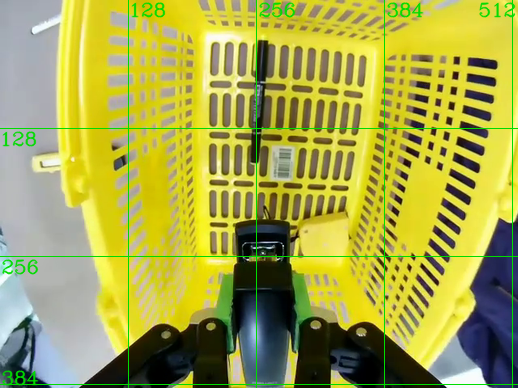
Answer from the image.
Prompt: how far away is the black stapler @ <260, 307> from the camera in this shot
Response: I'd estimate 118 millimetres.

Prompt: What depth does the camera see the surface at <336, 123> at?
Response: 251 millimetres, roughly.

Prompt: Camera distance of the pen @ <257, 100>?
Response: 238 millimetres.

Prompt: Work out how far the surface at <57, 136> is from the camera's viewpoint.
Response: The surface at <57, 136> sits about 270 millimetres away.

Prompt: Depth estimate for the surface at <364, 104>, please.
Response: Somewhere near 243 millimetres.

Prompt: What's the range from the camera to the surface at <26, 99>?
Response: 251 millimetres from the camera.

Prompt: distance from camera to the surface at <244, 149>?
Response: The depth is 265 millimetres.

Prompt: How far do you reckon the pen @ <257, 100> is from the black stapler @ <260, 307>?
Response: 177 millimetres or so.

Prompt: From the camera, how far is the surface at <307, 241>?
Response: Depth: 285 millimetres.

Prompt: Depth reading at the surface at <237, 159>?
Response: Close to 269 millimetres.

